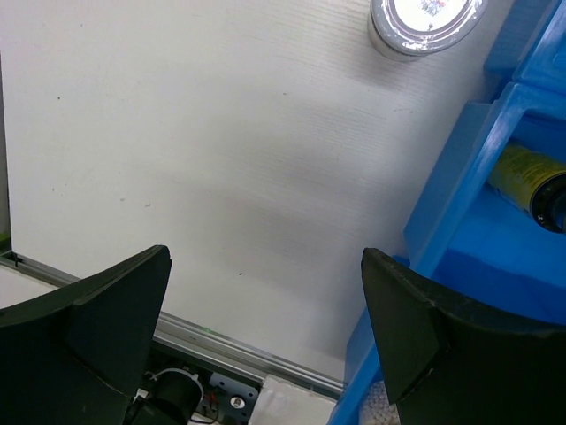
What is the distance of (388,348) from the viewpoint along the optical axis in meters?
0.112

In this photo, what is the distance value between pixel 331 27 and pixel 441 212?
179mm

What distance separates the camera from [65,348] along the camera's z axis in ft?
0.259

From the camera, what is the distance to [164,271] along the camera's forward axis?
0.145m

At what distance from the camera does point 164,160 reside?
0.363 metres

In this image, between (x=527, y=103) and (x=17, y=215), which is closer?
(x=527, y=103)

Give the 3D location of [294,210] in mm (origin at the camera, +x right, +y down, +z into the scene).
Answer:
(19, -6, 352)

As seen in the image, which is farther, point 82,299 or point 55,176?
point 55,176

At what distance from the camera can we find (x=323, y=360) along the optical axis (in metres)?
0.414

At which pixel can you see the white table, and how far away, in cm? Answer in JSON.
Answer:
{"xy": [222, 133], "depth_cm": 33.9}

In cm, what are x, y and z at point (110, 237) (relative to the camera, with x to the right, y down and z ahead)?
(-20.1, 2.6, 41.7)

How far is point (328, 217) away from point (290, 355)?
0.188 metres

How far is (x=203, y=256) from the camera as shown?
397 millimetres

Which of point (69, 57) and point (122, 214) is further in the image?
point (122, 214)

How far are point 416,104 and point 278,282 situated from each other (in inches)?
8.86

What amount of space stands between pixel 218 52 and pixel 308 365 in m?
0.359

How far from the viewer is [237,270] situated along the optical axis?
0.394 meters

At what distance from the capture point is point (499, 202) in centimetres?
30.3
